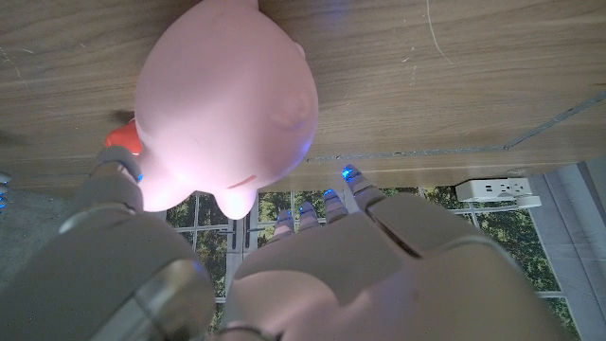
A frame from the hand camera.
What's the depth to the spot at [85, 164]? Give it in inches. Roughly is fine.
18 in

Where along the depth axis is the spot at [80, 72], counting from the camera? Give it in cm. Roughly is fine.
21 cm

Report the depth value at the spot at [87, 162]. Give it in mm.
435 mm

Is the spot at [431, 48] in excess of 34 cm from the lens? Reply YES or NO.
NO

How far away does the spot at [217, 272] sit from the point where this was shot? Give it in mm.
656 mm

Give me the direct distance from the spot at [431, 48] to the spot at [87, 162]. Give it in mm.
608 mm

